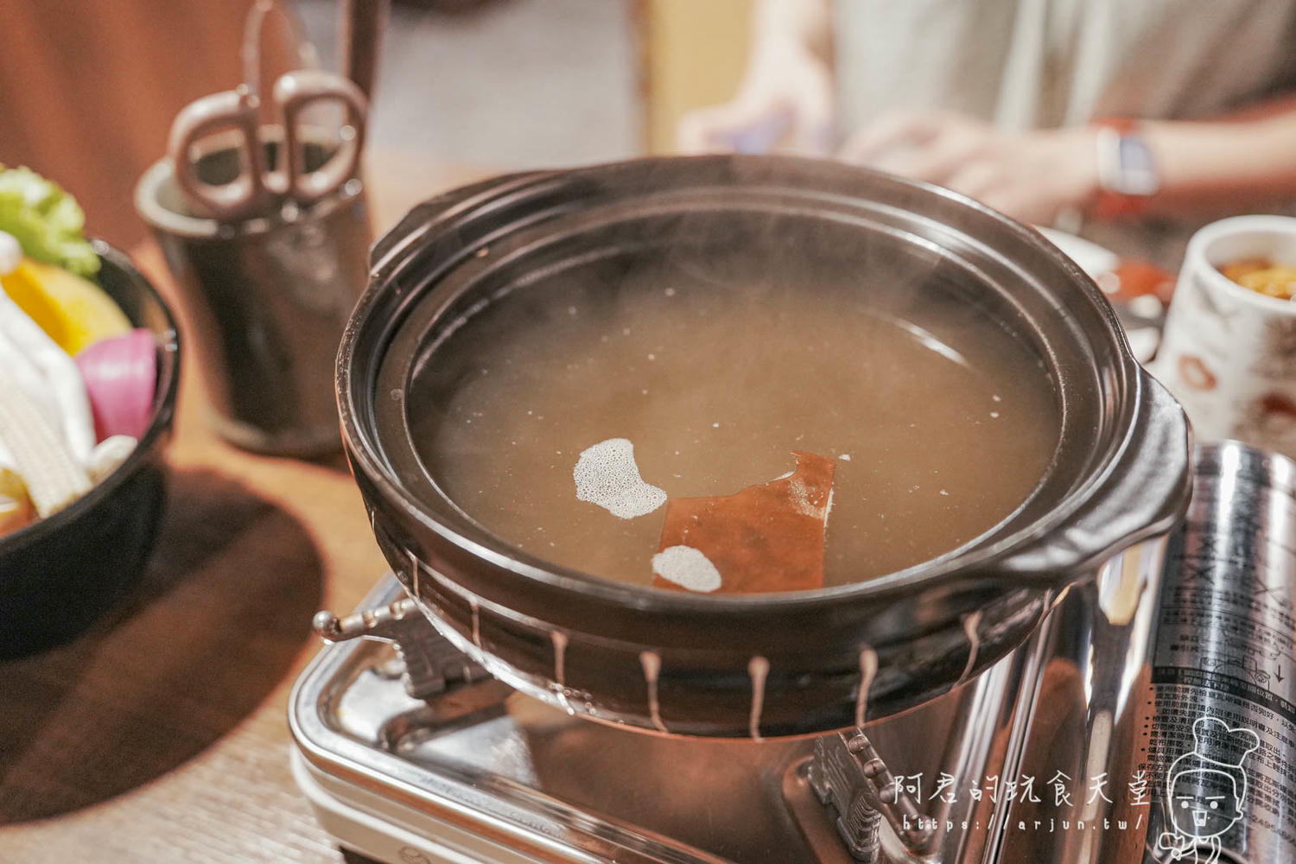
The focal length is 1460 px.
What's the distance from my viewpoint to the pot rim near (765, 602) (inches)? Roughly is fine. 17 in.
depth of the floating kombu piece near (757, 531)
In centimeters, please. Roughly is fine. 52 cm.
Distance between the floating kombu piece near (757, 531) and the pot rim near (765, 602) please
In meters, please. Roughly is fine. 0.09 m.
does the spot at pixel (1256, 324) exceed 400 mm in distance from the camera Yep.
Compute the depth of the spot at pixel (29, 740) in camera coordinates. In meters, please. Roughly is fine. 0.65 m.
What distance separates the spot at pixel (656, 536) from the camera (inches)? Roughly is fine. 21 in.
